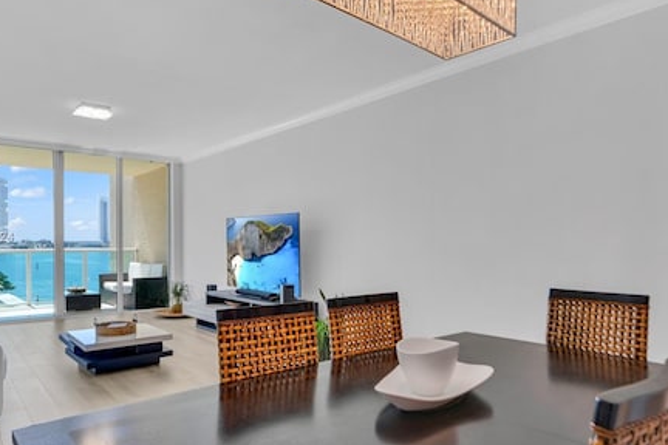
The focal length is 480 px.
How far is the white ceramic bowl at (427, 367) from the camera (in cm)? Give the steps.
Endpoints: (396, 354), (458, 354)
Physical size ≈ 15.3 cm
Size in the image = 458 − 396 = 62 px
Depth = focal length × physical size / size in the image = 480 × 15.3 / 62 = 118.5 cm
